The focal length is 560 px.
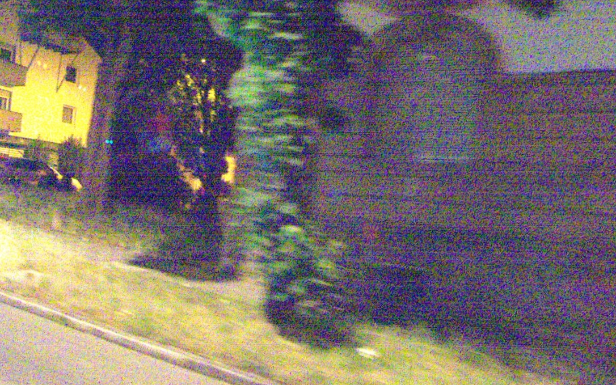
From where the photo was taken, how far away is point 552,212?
710 cm

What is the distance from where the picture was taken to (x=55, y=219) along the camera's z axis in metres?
11.1

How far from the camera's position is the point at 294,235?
499 cm

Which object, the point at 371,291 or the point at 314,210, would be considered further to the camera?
the point at 371,291

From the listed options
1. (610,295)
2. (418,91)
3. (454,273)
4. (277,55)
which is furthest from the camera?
(418,91)

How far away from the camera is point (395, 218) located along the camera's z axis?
7800mm

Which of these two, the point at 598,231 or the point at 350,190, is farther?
the point at 350,190

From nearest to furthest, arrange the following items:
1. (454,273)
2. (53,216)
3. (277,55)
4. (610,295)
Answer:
1. (277,55)
2. (610,295)
3. (454,273)
4. (53,216)

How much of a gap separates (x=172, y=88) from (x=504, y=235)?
665 inches

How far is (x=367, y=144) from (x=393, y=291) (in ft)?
6.61

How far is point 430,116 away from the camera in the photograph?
7.85 metres

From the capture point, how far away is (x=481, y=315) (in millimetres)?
7268

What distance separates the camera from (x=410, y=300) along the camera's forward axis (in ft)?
25.0

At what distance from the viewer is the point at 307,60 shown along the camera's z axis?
5.34 meters

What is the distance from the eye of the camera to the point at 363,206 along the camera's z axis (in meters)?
7.99

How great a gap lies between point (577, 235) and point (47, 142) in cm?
3012

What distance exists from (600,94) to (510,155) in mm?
1138

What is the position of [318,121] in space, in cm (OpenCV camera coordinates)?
(9, -68, 554)

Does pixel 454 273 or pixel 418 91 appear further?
pixel 418 91

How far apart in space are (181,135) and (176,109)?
2.17 meters

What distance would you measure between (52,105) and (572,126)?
1350 inches

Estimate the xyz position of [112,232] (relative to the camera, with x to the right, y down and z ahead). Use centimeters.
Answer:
(-405, 81, 1120)

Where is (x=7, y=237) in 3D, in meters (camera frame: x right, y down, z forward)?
(-4.69, 0.67, 8.23)
